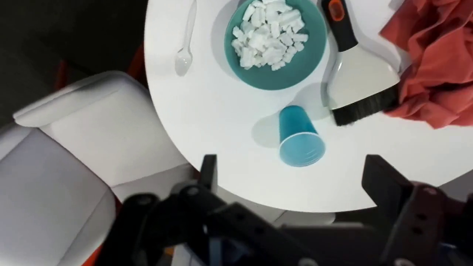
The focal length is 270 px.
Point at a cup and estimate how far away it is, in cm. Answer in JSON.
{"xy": [303, 145], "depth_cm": 55.2}
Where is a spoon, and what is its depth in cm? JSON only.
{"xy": [184, 54], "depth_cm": 53.4}
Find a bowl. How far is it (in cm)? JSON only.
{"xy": [266, 79], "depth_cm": 52.3}
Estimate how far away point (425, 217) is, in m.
0.091
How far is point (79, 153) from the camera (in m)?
1.087
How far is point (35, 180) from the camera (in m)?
0.955
